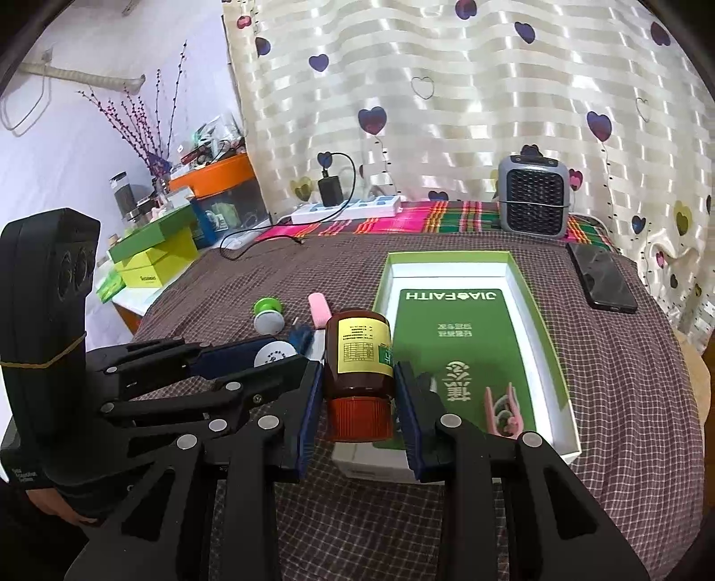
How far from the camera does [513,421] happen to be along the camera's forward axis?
143mm

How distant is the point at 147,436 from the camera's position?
6.9 cm

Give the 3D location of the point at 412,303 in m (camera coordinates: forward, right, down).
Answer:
(0.291, 0.060, 0.004)

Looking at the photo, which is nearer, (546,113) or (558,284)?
(558,284)

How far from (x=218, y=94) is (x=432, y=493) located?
101.2cm

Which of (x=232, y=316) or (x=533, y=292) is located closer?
(x=533, y=292)

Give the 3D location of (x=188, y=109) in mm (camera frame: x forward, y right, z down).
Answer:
(639, -575, -651)

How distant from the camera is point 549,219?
1.079ft

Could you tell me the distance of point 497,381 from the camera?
0.625 ft

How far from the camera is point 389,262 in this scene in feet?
1.04

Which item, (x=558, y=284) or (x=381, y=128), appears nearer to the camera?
(x=558, y=284)

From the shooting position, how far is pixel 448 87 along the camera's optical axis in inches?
15.92

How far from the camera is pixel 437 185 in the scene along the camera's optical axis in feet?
1.84

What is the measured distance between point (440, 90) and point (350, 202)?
1.075 ft

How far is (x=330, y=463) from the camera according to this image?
0.17m

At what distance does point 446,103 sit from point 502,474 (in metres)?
0.59

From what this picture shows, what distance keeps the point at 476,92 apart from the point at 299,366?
58.5cm

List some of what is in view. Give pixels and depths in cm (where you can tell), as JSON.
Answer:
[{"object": "brown pill bottle", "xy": [359, 358], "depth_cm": 11.0}, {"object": "black phone", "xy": [601, 277]}, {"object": "open green box", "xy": [543, 331], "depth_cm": 18.0}, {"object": "white power strip", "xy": [349, 208], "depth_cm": 57.2}, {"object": "grey mini heater", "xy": [534, 201], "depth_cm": 32.9}, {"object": "pink clip", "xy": [503, 409], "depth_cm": 15.8}]
